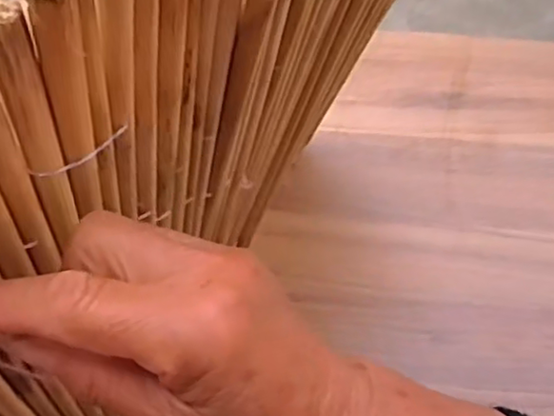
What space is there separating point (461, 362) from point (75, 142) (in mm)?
437

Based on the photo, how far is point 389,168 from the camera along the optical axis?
2.150 ft

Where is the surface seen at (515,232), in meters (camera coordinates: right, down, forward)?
(0.236, 0.024, 0.604)

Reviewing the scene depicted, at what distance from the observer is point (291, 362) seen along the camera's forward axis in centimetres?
20.5

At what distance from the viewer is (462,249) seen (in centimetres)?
59.5

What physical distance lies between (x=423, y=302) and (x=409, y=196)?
0.125 metres

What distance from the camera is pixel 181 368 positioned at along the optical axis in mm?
185

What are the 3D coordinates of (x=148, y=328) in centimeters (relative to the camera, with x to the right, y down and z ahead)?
(-3.6, 3.5, 18.5)

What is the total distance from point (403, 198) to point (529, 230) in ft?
0.431

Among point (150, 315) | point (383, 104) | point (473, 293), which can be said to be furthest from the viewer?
point (383, 104)

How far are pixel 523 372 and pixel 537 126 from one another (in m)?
0.257

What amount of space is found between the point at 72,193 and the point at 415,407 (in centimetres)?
14.8

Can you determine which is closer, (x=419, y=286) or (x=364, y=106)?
(x=419, y=286)

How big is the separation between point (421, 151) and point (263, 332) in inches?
19.42

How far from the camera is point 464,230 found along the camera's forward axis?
0.624 metres

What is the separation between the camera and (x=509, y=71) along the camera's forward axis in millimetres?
691

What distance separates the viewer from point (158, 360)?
0.184 metres

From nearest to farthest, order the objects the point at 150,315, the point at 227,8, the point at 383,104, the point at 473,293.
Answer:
the point at 150,315 < the point at 227,8 < the point at 473,293 < the point at 383,104

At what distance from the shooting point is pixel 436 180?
649 millimetres

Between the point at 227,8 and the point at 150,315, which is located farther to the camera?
the point at 227,8

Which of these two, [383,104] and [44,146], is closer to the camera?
[44,146]

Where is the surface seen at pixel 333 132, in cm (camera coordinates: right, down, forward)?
(6.1, -7.9, 67.7)

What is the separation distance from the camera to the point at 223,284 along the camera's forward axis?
196 millimetres
